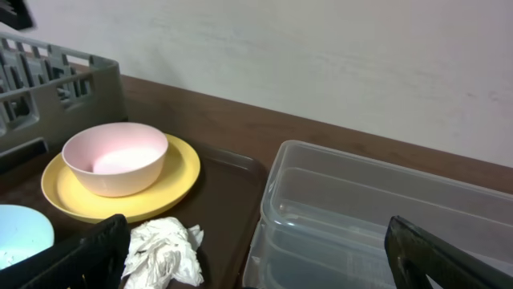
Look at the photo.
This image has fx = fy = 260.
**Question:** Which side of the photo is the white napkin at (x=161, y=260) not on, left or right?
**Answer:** right

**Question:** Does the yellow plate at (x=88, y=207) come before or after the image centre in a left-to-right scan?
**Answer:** before

